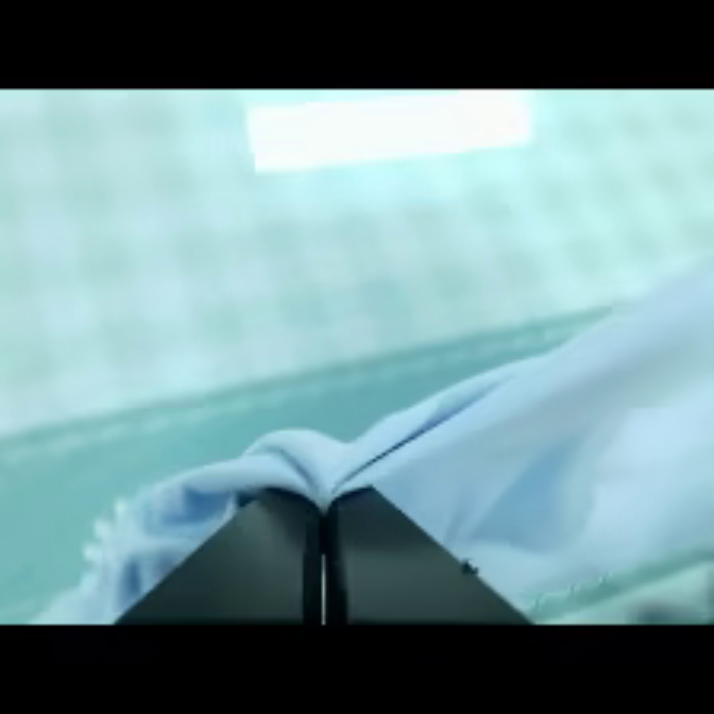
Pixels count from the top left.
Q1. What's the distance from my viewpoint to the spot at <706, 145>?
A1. That's 861 millimeters.

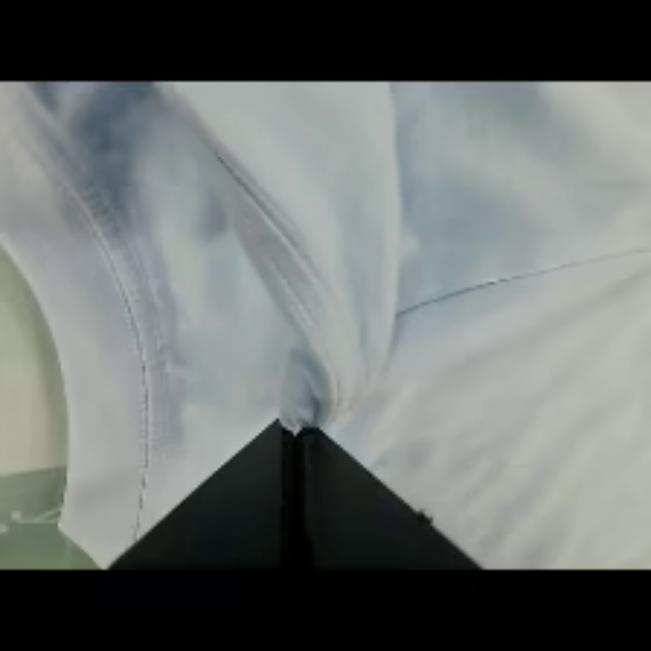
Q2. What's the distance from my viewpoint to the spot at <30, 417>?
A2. That's 221 millimeters.

